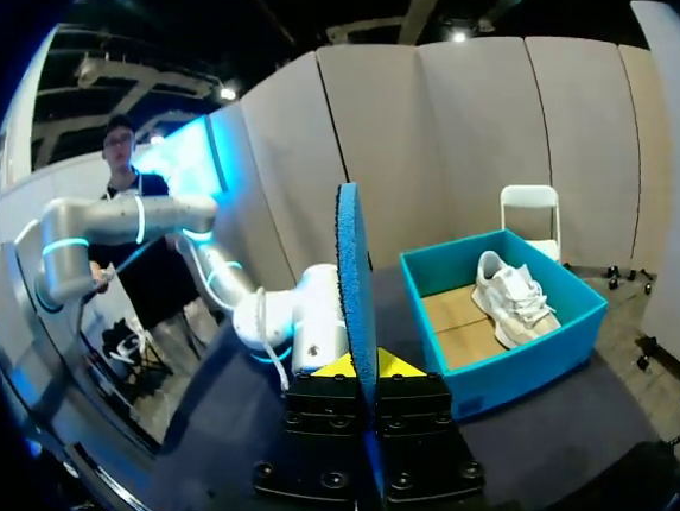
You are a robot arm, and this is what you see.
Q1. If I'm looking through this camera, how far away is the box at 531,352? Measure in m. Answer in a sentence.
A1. The range from the camera to the box at 531,352 is 0.24 meters.

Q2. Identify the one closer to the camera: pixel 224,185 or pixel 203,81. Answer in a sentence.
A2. Between pixel 203,81 and pixel 224,185, the nearer to the camera turns out to be pixel 224,185.

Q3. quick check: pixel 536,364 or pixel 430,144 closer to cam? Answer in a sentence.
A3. Weighing pixel 536,364 against pixel 430,144 for camera distance, the nearer is pixel 536,364.

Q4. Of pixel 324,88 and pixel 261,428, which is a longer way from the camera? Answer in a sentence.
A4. Checking pixel 324,88 against pixel 261,428, the farther from the camera turns out to be pixel 324,88.

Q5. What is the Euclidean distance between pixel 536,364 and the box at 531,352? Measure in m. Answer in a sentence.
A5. Between pixel 536,364 and the box at 531,352, the distance is 0.04 meters.

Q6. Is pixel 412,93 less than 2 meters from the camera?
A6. yes

